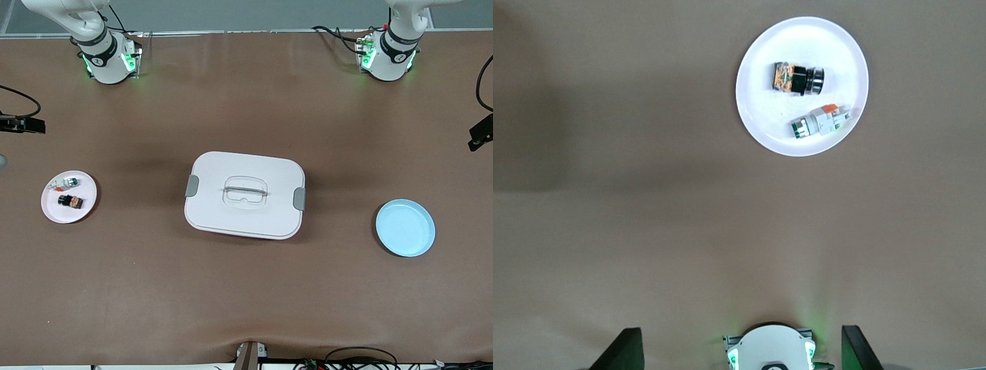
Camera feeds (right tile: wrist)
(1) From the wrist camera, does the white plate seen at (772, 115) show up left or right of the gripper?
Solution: right
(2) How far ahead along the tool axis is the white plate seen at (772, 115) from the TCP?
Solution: 13.5 inches
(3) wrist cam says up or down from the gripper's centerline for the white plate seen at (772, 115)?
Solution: up
